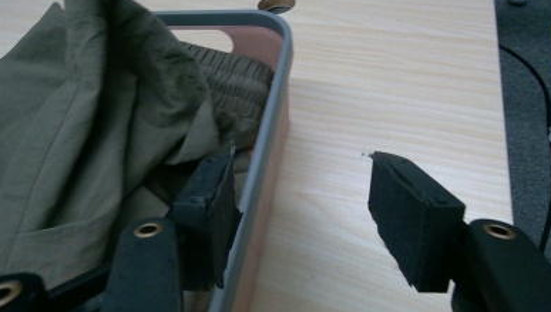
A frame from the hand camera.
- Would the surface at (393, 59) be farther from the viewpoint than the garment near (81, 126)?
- Yes.
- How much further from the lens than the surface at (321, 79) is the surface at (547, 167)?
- 589 millimeters.
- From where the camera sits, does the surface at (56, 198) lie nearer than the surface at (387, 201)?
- No.
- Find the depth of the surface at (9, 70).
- 188 millimeters.
